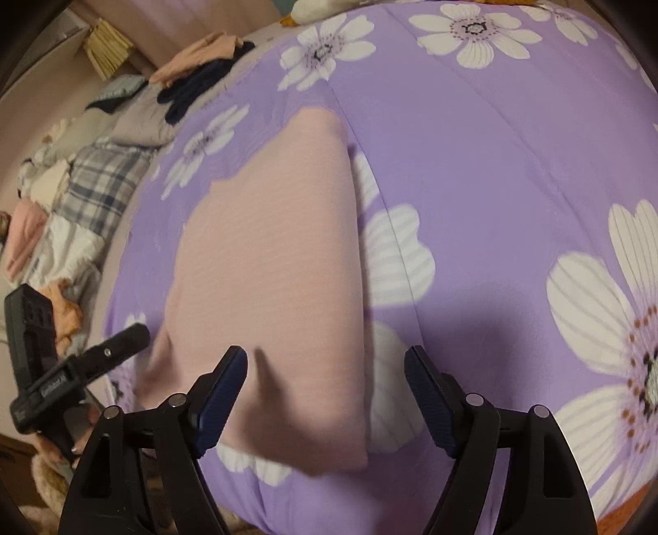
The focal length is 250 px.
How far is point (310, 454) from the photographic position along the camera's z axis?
104 mm

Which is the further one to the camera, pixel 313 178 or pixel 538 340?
pixel 313 178

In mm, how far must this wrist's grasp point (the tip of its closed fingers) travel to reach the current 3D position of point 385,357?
31

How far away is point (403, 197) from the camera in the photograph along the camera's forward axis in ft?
0.55

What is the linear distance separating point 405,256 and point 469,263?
4.0cm

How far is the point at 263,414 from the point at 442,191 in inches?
7.03

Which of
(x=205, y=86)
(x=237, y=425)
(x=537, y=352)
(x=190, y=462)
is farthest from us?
(x=205, y=86)

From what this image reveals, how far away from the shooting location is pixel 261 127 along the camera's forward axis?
337 millimetres

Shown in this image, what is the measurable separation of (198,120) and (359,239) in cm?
66.6

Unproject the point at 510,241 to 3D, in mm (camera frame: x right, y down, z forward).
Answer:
(109, -25, 122)

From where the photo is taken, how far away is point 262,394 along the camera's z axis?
0.401 feet

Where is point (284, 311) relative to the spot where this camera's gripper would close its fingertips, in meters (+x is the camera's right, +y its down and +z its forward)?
(-0.023, -0.022, -0.001)

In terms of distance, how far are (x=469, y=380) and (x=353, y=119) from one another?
0.26m

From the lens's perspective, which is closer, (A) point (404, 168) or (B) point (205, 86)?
(A) point (404, 168)

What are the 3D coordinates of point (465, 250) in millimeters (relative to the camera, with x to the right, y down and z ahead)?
(81, -19, 134)

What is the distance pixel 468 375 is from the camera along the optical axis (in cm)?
10.9

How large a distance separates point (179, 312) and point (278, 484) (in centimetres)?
14.6

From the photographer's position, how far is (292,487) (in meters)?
0.12

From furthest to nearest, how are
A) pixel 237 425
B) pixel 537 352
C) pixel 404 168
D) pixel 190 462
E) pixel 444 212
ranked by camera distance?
1. pixel 404 168
2. pixel 444 212
3. pixel 237 425
4. pixel 537 352
5. pixel 190 462

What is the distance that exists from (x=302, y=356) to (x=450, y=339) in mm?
77

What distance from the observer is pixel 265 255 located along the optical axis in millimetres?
143

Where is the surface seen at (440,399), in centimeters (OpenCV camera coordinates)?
(3.8, 3.9, 7.3)

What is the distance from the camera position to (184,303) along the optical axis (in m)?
0.17

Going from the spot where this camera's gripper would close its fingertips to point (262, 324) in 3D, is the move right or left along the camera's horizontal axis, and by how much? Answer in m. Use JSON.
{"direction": "left", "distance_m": 0.036}

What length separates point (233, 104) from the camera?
0.47 meters

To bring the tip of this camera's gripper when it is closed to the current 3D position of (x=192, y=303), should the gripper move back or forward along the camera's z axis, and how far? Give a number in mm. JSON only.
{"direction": "forward", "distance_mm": 39}

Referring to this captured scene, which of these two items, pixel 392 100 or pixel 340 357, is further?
pixel 392 100
